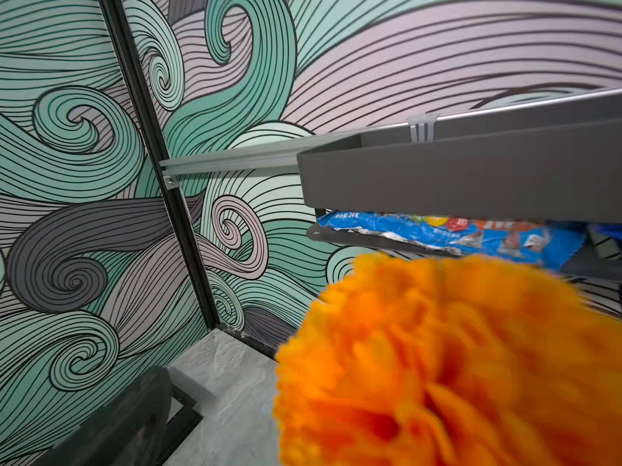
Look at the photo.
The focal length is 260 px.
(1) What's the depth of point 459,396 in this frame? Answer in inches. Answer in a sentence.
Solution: The z-distance from the camera to point 459,396 is 2.9 in.
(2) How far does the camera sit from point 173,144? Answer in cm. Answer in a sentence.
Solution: Relative to the camera, point 173,144 sits at a depth of 55.6 cm.
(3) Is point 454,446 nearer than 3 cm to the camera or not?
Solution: no
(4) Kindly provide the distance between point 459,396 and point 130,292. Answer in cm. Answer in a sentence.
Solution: Going straight from point 459,396 to point 130,292 covers 66.7 cm.
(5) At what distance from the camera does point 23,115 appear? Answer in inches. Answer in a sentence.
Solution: Point 23,115 lies at roughly 15.9 in from the camera.
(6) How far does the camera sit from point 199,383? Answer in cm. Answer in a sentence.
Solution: Seen from the camera, point 199,383 lies at a depth of 50.0 cm.
